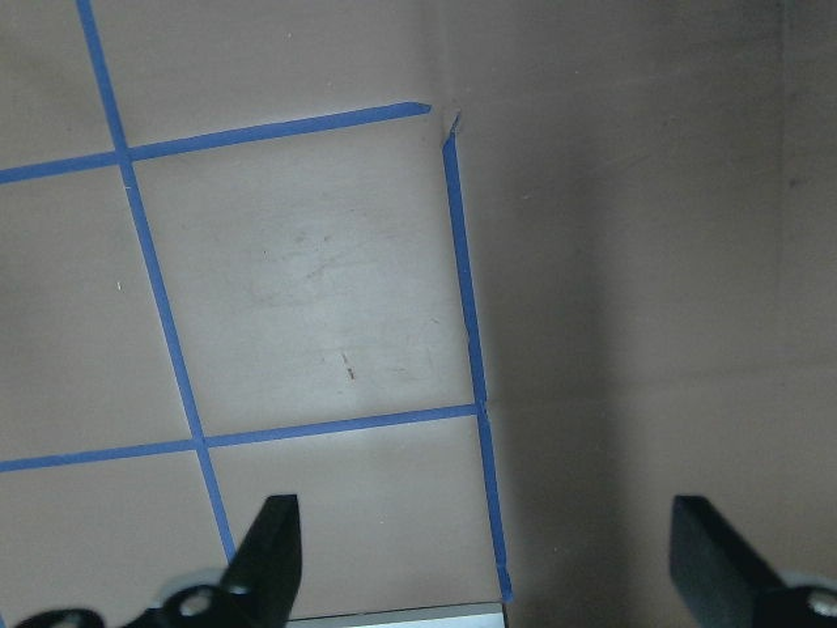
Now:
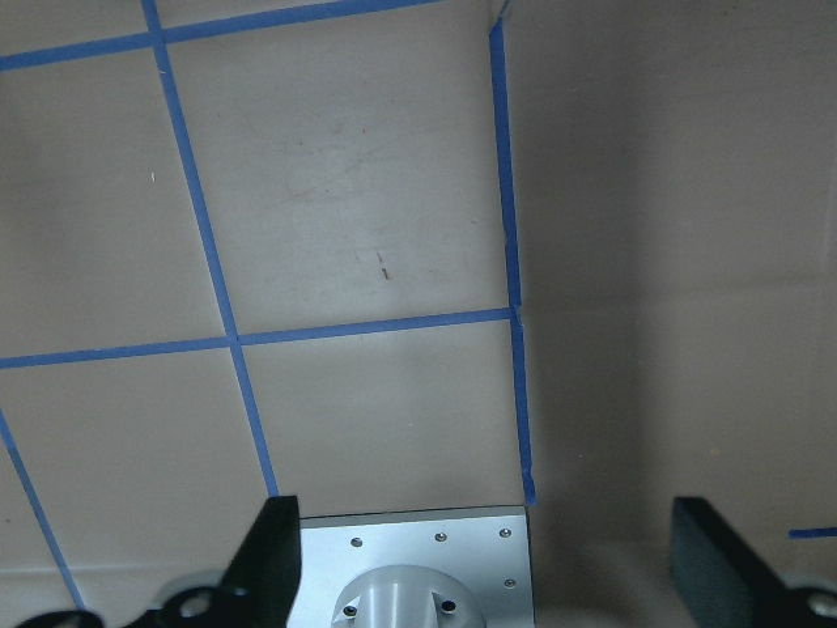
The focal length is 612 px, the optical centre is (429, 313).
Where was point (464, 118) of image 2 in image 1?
[423, 224]
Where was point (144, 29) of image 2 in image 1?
[111, 148]
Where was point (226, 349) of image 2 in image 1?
[193, 452]
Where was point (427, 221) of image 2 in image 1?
[390, 322]
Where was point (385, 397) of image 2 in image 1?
[354, 495]
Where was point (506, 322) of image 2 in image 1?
[473, 417]
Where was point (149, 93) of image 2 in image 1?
[116, 207]
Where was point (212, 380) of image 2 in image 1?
[179, 483]
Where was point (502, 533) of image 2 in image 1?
out of view
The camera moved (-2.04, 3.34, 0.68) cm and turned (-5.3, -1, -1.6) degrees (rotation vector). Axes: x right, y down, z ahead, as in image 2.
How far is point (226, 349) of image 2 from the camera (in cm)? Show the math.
In image 1: (193, 452)
Lens distortion: small
Without the rotation = (193, 452) rotated by (5.3, 1, 1.6) degrees = (206, 387)
Disparity in y = 387 - 349 = 38 px
Pixels from centre = 387 - 313 = 74 px
Depth = (focal length * move down - pixels from centre * move ahead) / disparity = (612 * 3.34 - 74 * 0.68) / 38 = (2044.08 - 50.32) / 38 = 1993.76 / 38 = 52.5 cm
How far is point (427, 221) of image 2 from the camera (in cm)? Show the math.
In image 1: (390, 322)
Lens distortion: small
Without the rotation = (390, 322) rotated by (5.3, 1, 1.6) degrees = (401, 264)
Disparity in y = 264 - 221 = 43 px
Pixels from centre = 264 - 313 = -49 px
Depth = (focal length * move down - pixels from centre * move ahead) / disparity = (612 * 3.34 - (-49) * 0.68) / 43 = (2044.08 - (-33.32)) / 43 = 2077.4 / 43 = 48.3 cm
